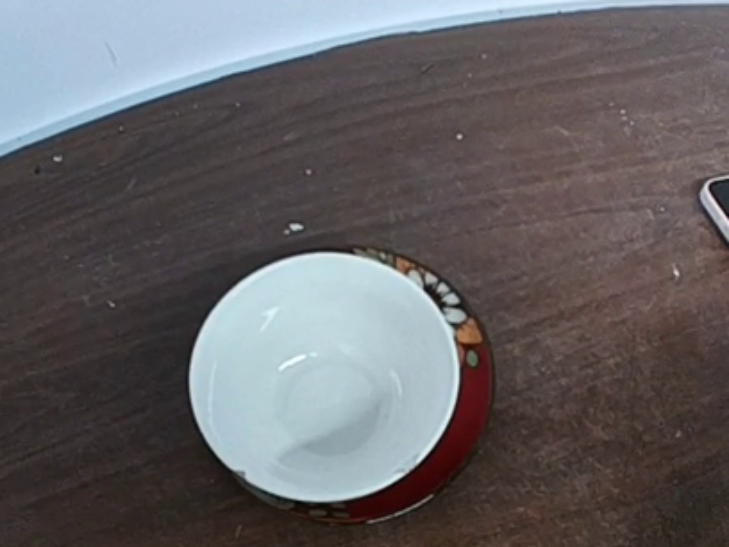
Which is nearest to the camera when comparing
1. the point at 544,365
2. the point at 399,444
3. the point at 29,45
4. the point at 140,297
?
the point at 399,444

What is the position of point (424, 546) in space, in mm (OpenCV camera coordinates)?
(30, 135, 277)

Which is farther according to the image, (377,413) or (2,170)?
(2,170)

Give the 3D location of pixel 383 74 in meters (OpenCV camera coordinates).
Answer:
(0.015, -0.161, 0.469)

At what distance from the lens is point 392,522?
11.17 inches

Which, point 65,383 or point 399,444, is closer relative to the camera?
point 399,444

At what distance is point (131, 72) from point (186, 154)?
4.49 inches

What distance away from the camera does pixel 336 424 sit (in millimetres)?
291

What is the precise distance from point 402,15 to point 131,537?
46.3 centimetres

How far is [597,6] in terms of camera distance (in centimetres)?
53.8

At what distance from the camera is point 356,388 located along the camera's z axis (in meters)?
0.297

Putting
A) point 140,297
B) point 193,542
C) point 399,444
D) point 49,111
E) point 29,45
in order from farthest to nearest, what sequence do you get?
point 49,111 → point 29,45 → point 140,297 → point 193,542 → point 399,444

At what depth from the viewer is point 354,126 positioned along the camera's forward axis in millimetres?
435

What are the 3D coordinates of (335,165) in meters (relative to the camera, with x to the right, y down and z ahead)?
(-0.020, -0.075, 0.414)

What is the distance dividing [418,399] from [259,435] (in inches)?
3.05

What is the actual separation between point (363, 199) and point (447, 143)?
0.260 feet

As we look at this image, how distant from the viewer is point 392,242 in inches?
14.86

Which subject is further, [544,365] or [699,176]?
[699,176]

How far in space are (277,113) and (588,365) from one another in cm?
28.7

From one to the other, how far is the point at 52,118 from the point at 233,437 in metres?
0.363

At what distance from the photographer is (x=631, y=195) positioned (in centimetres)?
39.8

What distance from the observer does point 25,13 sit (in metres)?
0.388

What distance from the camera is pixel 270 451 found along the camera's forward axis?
27.3cm
